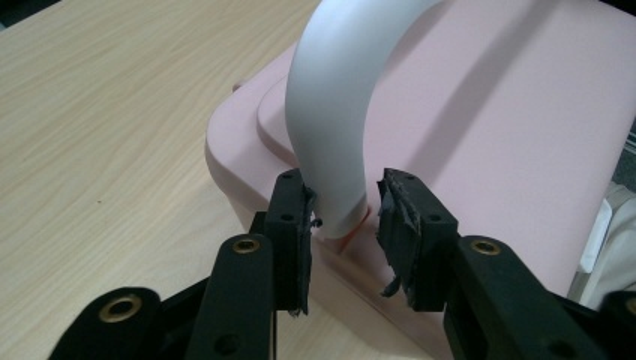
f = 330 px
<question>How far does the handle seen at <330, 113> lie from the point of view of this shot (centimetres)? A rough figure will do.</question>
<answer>Around 7 cm.</answer>
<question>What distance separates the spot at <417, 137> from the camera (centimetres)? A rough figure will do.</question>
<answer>That's 16 cm.</answer>
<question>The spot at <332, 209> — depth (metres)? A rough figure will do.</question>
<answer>Roughly 0.10 m from the viewpoint.</answer>
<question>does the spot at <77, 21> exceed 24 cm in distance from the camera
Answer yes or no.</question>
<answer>yes</answer>
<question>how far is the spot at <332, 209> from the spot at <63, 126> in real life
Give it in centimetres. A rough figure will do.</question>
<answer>~33 cm</answer>
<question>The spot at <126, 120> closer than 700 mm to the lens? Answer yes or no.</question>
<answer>yes</answer>
